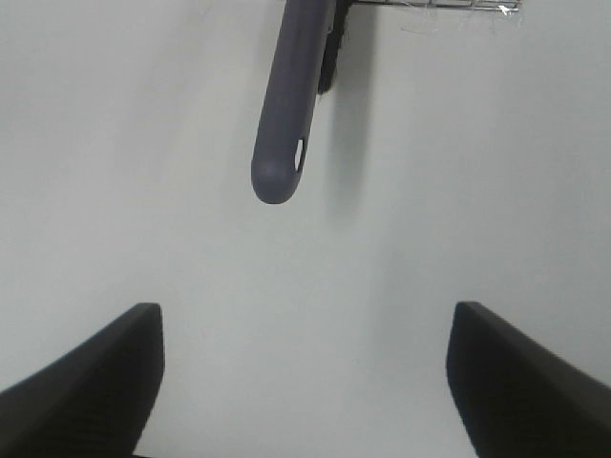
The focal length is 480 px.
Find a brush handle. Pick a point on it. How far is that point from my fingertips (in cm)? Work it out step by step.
Where the fingertips would meet: pixel (306, 336), depth ≈ 12.0 cm
Brush handle: pixel (284, 123), depth ≈ 26.3 cm
Forward = object depth − fingertip depth = 26.3 − 12.0 = 14.3 cm
Right of the fingertips ≈ -1.2 cm
Down from the fingertips ≈ -8.0 cm
Distance = √(forward² + right² + down²) = √(14.3² + (-1.2)² + (-8.0)²) = 16.4 cm
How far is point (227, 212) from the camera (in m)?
0.396
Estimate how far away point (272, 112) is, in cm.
26.8
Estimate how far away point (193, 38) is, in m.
0.435
